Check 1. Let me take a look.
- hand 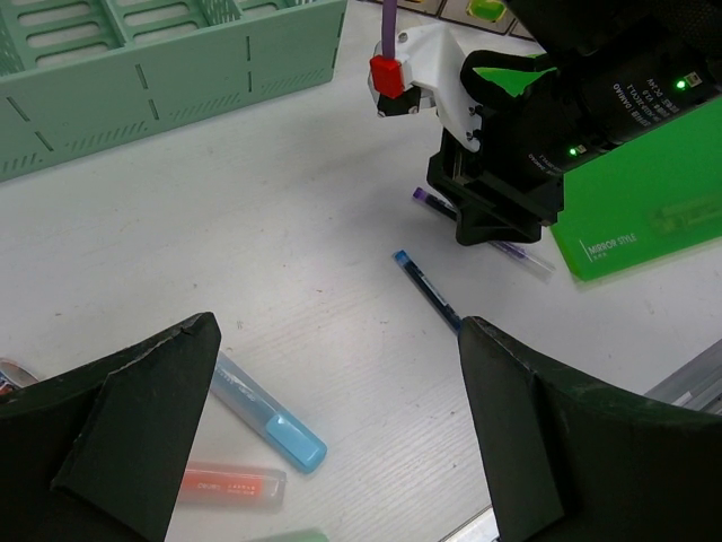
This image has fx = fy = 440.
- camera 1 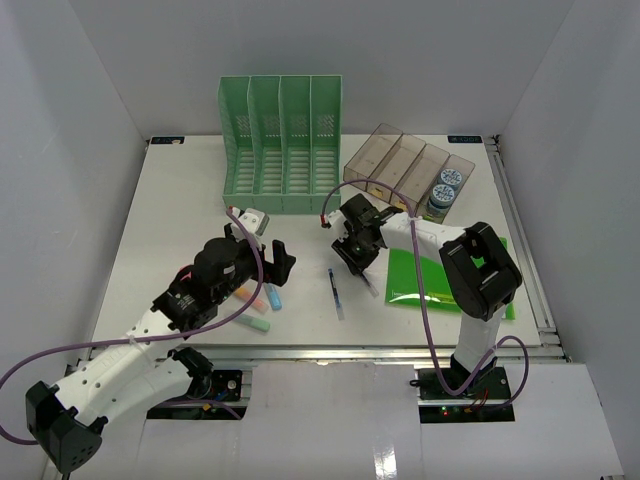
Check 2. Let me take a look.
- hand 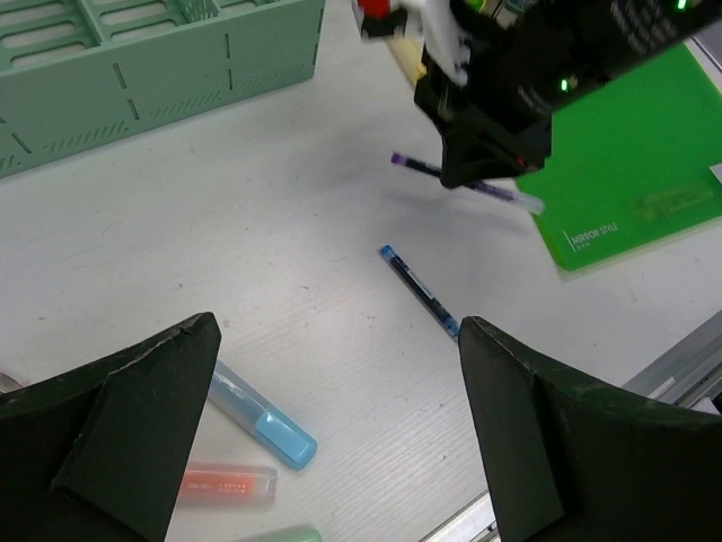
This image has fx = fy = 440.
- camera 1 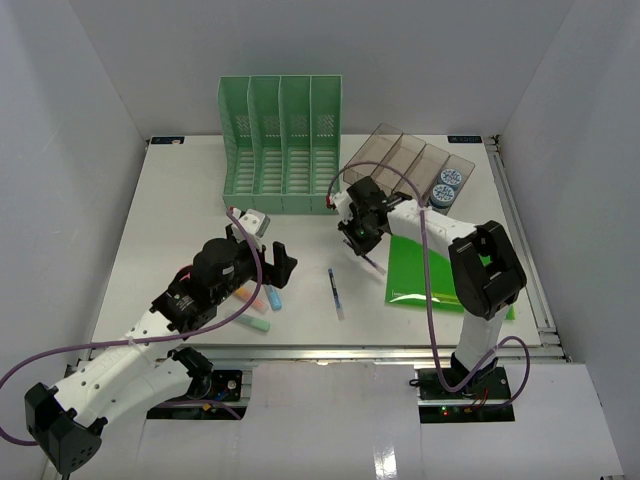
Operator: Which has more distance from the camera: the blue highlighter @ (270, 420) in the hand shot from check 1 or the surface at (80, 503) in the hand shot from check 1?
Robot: the blue highlighter @ (270, 420) in the hand shot from check 1
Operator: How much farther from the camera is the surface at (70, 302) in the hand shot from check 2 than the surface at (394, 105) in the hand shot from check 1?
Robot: 54 millimetres
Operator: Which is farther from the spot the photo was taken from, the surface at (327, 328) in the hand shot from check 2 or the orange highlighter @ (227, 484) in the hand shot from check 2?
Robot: the surface at (327, 328) in the hand shot from check 2
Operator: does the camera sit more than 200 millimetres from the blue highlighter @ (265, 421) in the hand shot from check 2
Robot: yes
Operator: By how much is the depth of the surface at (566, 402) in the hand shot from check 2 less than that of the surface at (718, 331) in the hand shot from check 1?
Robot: 331 millimetres
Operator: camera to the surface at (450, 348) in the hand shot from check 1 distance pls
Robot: 356 millimetres
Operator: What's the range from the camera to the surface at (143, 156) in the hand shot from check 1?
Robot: 360 millimetres
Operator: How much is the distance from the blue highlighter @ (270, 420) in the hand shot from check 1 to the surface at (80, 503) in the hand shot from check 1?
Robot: 231 millimetres
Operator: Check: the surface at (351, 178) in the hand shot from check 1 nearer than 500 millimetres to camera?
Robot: yes
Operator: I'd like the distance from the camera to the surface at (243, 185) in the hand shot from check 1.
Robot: 368 millimetres
